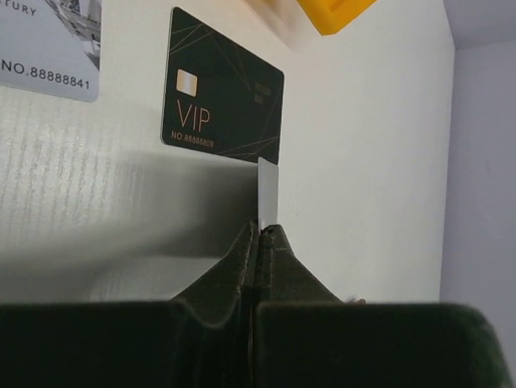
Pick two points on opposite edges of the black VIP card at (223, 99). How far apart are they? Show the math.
Physical size ≈ 5.3 cm
Edges: (218, 154), (229, 39)
Apparent size = √((229 − 218)² + (154 − 39)²) = 116 px
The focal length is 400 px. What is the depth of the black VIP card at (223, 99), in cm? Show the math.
Depth = focal length × physical size / apparent size = 400 × 5.3 / 116 = 18.3 cm
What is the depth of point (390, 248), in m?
0.432
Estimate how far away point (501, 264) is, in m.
0.734
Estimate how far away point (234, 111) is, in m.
0.185
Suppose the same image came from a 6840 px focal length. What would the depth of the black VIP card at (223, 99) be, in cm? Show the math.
Depth = focal length × physical size / apparent size = 6840 × 5.3 / 116 = 312.5 cm
